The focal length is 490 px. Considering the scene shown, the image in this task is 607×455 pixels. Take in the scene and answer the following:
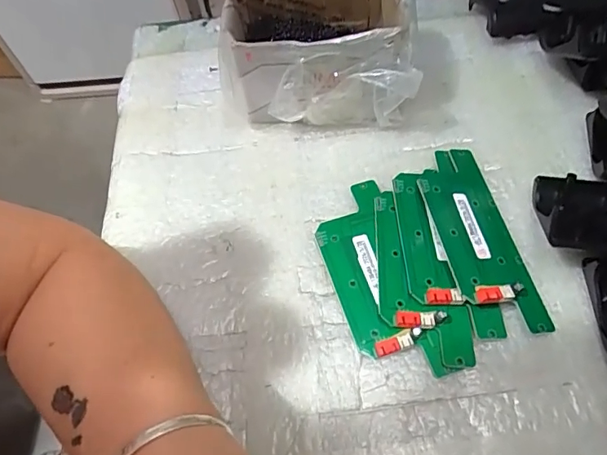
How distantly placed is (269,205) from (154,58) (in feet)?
0.641

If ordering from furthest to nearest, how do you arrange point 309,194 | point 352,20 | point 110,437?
point 352,20, point 309,194, point 110,437

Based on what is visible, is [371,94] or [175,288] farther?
[371,94]

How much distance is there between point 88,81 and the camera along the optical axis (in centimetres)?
143.9

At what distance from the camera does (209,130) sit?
1.257ft

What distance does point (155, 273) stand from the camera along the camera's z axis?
0.322 m

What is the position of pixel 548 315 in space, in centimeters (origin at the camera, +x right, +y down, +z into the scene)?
(14.5, 5.2, 28.9)

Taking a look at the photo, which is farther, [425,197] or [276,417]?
[425,197]

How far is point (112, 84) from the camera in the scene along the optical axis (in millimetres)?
1400

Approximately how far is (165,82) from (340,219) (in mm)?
206

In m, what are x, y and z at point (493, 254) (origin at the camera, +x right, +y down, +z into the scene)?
(0.119, 0.017, 0.307)

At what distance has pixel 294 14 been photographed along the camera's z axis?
0.395 m

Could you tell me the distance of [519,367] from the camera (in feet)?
0.915

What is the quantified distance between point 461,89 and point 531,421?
0.804 ft

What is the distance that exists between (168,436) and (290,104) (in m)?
0.247

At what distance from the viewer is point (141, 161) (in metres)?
0.377

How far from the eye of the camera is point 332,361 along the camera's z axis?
29.1 cm

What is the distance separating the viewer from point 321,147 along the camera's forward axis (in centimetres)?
37.1

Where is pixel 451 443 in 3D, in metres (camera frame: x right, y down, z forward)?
(0.079, 0.116, 0.263)

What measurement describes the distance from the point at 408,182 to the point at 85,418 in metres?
0.234

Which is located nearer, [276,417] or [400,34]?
[276,417]

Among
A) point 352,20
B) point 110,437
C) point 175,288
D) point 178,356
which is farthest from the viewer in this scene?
point 352,20

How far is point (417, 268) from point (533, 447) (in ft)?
0.369
